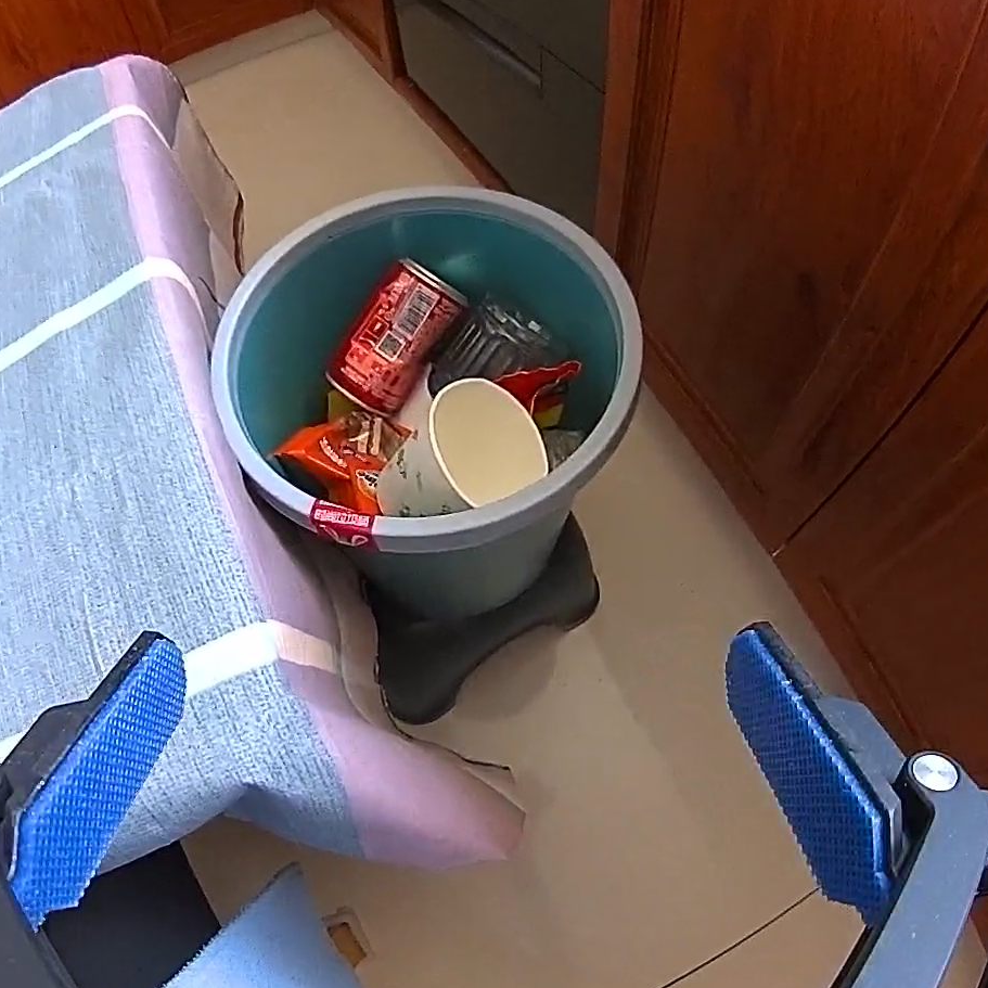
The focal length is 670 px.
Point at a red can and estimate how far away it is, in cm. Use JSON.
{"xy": [396, 336], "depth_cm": 41.5}
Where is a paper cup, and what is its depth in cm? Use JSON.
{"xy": [480, 445], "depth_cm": 33.8}
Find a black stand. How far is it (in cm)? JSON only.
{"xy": [465, 640], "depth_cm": 57.1}
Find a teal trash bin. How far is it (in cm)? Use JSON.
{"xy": [270, 315], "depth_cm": 39.4}
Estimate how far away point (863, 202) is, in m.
0.33
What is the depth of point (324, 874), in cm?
58.3
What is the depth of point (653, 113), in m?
0.48
